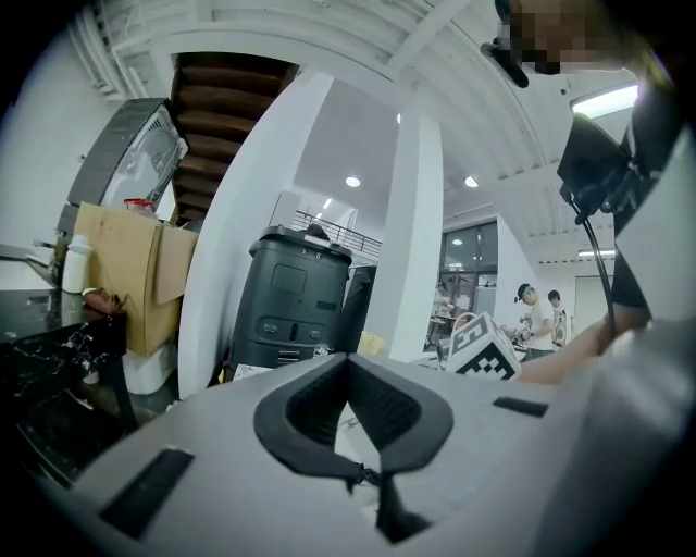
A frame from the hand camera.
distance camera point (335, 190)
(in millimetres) 6023 millimetres
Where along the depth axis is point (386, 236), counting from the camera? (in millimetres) 858 millimetres
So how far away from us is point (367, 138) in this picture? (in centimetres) 366.1 centimetres
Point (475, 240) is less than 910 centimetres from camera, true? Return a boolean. true
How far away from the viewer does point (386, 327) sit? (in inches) 26.5 inches
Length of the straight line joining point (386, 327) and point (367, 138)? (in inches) 195.0 inches
